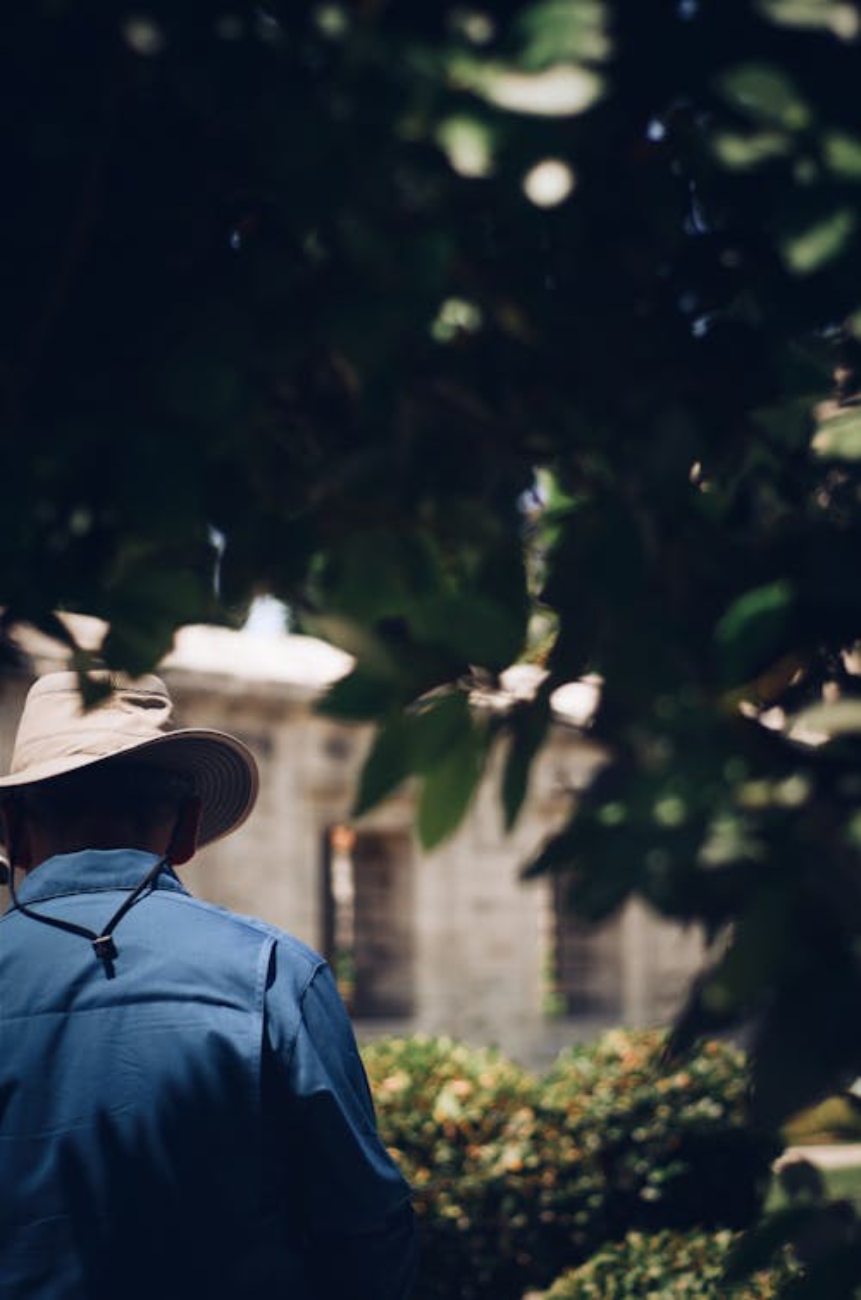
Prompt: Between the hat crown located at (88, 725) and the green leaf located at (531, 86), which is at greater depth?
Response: Ranking the hat crown located at (88, 725) and the green leaf located at (531, 86) by depth, the farther comes out as the hat crown.

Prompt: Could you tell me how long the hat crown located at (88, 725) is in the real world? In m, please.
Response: Physically, the hat crown located at (88, 725) is about 0.18m in length.

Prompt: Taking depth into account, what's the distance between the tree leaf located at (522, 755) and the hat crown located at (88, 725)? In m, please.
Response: Going straight from the tree leaf located at (522, 755) to the hat crown located at (88, 725) covers 0.99m.

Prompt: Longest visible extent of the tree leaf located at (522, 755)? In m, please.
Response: The physical length of the tree leaf located at (522, 755) comes to roughly 0.10m.

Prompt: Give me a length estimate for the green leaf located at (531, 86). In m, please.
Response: The overall length of the green leaf located at (531, 86) works out to 0.10m.

